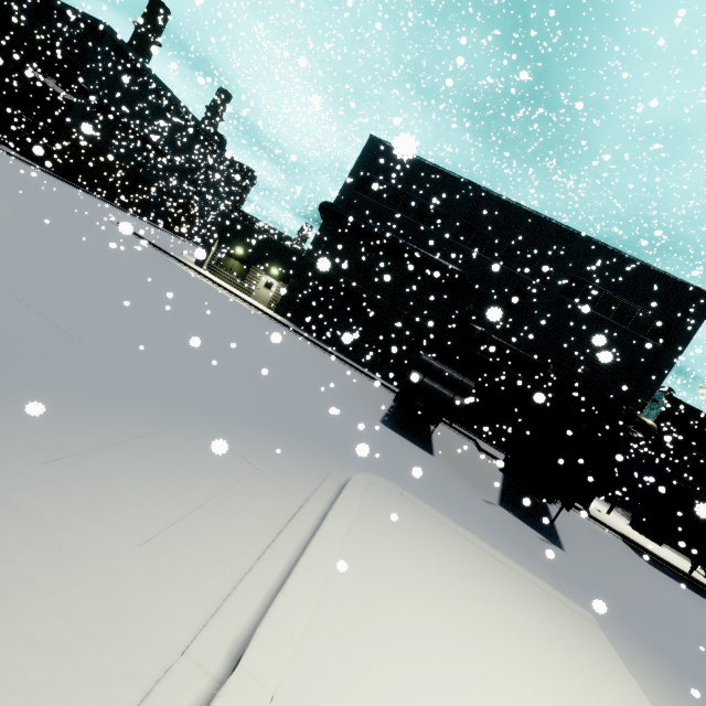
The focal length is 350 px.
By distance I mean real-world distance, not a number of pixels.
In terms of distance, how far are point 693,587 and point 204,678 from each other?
79.1 feet

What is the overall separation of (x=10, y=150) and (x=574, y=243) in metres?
51.6

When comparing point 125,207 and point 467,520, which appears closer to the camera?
point 467,520

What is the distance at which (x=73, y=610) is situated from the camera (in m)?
2.63

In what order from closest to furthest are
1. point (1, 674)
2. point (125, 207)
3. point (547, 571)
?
point (1, 674)
point (547, 571)
point (125, 207)

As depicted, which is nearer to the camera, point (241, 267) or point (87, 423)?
point (87, 423)

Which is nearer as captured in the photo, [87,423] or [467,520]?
[87,423]

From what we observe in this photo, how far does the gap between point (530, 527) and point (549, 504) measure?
266 inches

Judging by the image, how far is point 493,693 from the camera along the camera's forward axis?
3.71 meters

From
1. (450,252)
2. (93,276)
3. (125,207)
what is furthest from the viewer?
(125,207)

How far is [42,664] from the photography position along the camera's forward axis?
2273 millimetres

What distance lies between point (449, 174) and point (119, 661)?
92.5 ft

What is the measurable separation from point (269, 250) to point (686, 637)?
28470 millimetres

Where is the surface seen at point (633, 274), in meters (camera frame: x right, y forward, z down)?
(17.98, 22.61, -5.05)

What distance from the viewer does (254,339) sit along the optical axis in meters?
15.4

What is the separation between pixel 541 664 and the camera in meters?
4.61

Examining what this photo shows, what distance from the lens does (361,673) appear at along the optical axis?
3111mm

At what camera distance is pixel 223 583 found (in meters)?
3.53

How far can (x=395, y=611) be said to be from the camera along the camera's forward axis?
4047 mm

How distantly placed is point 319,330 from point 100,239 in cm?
1423

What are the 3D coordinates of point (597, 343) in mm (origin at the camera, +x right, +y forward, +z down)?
(3485, 5035, -134)

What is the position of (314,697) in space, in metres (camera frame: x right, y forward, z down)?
(-0.29, 2.71, 2.64)

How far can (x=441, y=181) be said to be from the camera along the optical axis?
2506 cm
